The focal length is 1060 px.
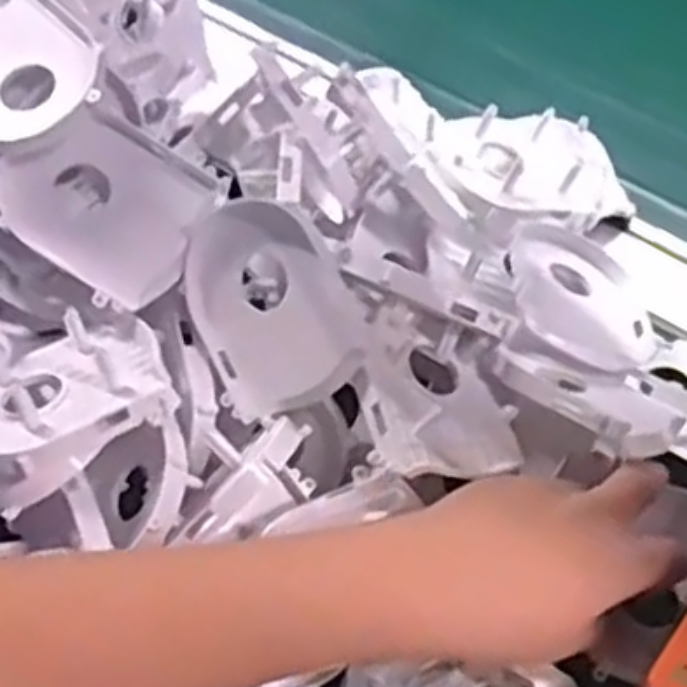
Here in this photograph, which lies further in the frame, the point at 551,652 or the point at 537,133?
the point at 537,133

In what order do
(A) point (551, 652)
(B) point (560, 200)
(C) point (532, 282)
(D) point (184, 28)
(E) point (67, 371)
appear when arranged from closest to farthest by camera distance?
(A) point (551, 652) < (E) point (67, 371) < (C) point (532, 282) < (B) point (560, 200) < (D) point (184, 28)

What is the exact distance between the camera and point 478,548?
1.167ft

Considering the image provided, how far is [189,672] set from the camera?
1.073ft

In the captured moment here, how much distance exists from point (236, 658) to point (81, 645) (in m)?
0.051

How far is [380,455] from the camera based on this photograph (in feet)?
1.342

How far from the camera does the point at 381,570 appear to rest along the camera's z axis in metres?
0.345

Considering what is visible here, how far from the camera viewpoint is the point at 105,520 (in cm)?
39.7

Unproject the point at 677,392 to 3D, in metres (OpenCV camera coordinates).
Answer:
(0.143, 0.022, 0.463)

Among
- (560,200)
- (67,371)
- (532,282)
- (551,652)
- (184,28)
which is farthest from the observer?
(184,28)

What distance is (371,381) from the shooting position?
0.417 metres

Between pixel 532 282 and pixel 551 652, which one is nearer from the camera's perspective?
pixel 551 652

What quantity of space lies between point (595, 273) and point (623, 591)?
18.1 centimetres

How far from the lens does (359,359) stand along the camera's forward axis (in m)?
0.415

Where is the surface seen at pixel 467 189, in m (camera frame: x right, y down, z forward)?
(0.058, -0.071, 0.515)

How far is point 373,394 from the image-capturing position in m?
0.416

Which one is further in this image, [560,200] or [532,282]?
[560,200]

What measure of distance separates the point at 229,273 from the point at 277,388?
52 millimetres

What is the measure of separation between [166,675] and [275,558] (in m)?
0.051

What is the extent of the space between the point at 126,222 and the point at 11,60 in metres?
0.084

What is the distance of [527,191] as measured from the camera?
52.4 cm

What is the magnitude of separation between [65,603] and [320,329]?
0.157 metres

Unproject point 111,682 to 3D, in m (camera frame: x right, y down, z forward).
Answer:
(-0.072, 0.106, 0.318)
